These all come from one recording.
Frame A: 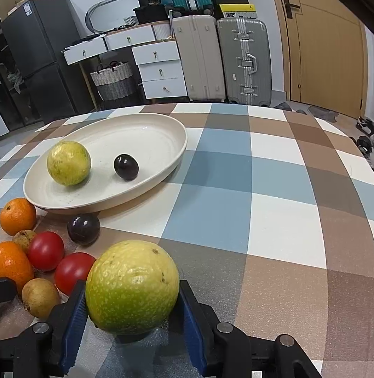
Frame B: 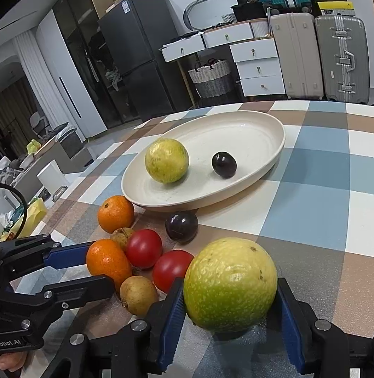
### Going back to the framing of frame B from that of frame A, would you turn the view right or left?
left

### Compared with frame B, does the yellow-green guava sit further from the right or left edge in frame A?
right

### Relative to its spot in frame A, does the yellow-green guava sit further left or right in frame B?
right

